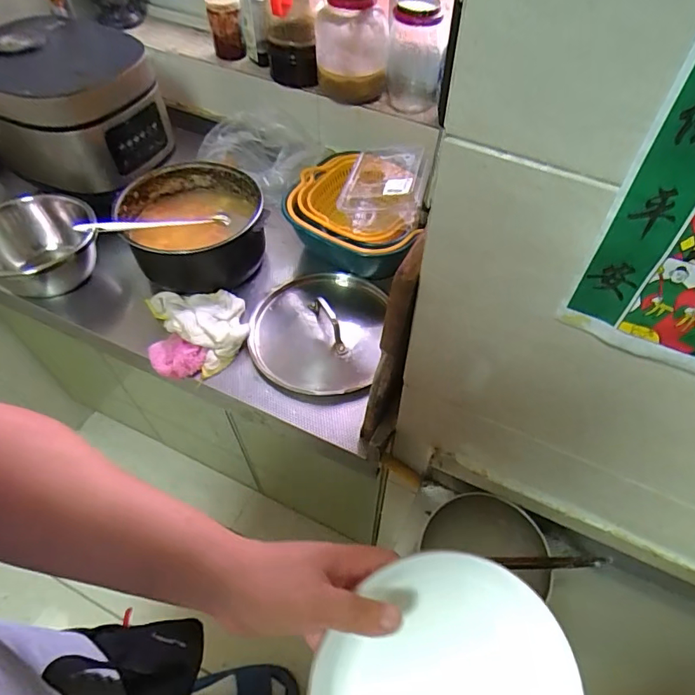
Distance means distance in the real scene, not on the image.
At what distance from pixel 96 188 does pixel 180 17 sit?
1.404ft

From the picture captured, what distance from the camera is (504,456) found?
21.82 inches

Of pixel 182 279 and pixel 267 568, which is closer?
pixel 267 568

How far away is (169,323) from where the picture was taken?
760mm

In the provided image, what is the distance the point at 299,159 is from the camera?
87.7 centimetres

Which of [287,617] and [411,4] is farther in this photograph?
[411,4]

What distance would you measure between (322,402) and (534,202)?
0.463 m

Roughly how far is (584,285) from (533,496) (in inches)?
13.36

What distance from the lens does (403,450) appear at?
69.4cm

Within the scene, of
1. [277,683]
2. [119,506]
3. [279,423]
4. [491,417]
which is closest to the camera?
[119,506]

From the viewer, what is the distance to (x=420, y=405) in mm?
557

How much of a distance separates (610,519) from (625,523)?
0.015 meters

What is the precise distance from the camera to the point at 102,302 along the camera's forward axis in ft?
2.996

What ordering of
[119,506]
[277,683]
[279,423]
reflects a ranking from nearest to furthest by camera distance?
[119,506] → [279,423] → [277,683]

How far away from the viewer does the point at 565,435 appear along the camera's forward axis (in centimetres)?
47.3

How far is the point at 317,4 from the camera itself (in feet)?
2.797

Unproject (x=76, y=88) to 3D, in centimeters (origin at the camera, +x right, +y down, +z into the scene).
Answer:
(-43.4, -41.7, 81.4)

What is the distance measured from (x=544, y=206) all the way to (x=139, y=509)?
13.46 inches

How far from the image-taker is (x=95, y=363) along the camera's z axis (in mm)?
1266

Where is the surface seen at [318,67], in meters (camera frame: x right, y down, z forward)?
(-0.050, -0.506, 0.889)

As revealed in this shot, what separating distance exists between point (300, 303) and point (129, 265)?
0.351 metres

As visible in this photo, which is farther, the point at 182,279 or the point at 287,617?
the point at 182,279

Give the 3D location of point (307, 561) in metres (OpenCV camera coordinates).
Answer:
(-0.026, 0.143, 0.327)
